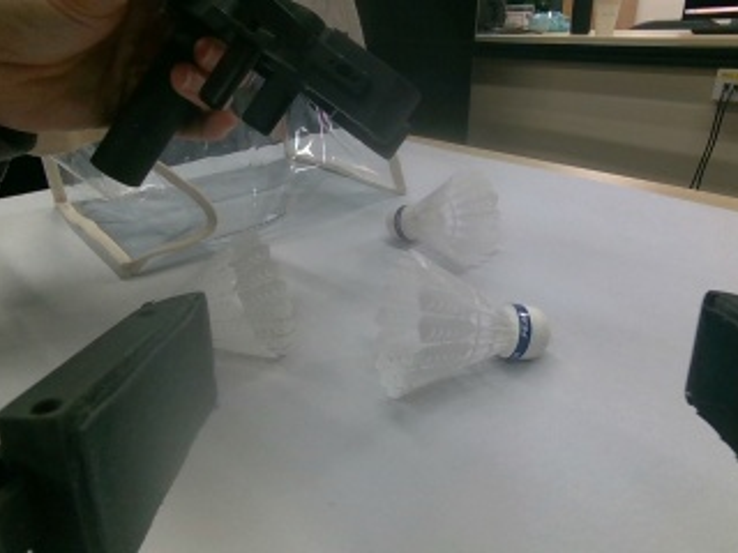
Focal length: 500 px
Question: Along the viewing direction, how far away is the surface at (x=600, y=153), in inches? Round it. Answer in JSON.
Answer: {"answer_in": 64}

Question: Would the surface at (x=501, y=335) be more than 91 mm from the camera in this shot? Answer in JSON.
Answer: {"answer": true}

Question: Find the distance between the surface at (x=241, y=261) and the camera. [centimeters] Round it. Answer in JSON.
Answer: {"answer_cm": 27}

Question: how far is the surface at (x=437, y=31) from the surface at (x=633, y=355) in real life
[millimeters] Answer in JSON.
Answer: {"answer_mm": 1195}

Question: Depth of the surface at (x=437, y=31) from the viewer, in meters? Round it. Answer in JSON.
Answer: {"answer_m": 1.24}

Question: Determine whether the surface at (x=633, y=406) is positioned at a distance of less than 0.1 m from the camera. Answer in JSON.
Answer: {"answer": false}

